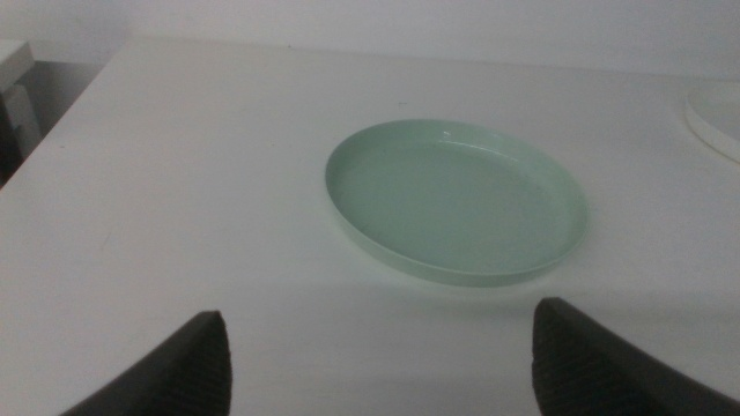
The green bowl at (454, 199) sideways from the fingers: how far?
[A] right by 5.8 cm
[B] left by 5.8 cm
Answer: [A]
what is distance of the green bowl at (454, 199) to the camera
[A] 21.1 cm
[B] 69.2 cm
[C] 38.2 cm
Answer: [C]
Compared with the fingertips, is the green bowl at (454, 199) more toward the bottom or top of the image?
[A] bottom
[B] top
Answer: [B]
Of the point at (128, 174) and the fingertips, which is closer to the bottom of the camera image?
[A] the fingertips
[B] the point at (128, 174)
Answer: [A]
